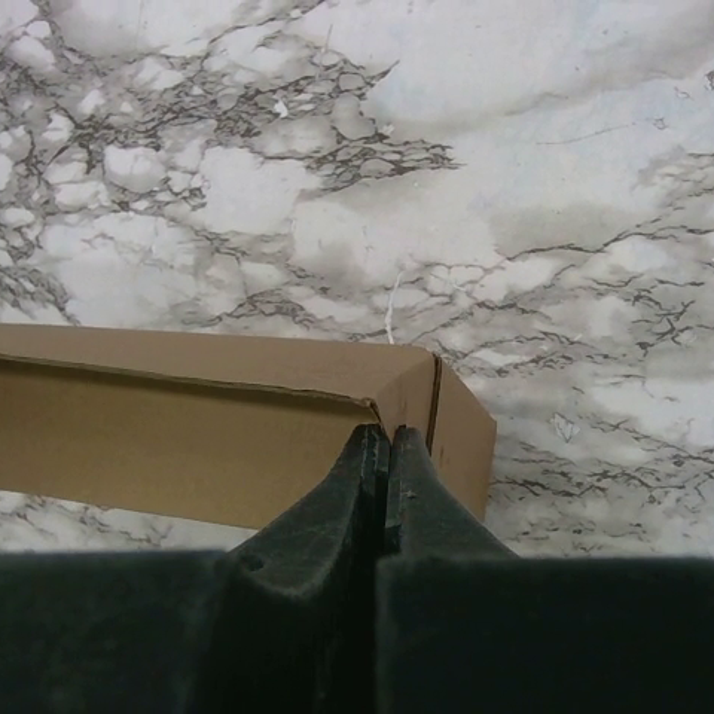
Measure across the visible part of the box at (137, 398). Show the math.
True span ≈ 5.5 cm
Endpoints: (131, 510), (141, 331)
Apparent span = √((141 - 131)² + (510 - 331)²) = 179 px
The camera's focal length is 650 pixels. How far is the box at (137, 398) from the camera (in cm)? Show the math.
Distance from the camera = focal length × true span / apparent span = 650 × 5.5 / 179 = 20.0 cm
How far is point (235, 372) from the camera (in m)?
0.165
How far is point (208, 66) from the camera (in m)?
0.313
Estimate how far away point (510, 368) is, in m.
0.256
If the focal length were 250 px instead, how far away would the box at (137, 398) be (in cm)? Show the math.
Distance from the camera = focal length × true span / apparent span = 250 × 5.5 / 179 = 7.7 cm
